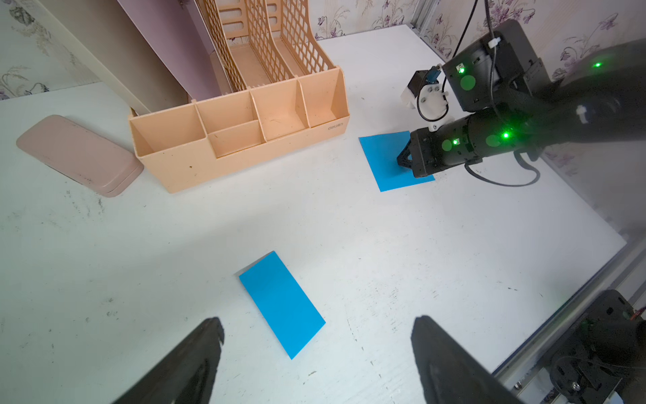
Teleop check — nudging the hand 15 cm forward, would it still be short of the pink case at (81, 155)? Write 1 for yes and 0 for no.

1

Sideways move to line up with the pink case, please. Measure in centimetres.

Left by 35.0 cm.

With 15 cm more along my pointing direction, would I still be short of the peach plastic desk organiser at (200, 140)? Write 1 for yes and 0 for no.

1

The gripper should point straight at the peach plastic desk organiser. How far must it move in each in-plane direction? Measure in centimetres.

Left by 15.5 cm; up by 1.8 cm.

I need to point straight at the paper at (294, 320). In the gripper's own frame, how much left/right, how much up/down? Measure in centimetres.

Left by 3.2 cm; down by 18.3 cm.

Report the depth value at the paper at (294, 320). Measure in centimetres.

30.1 cm.

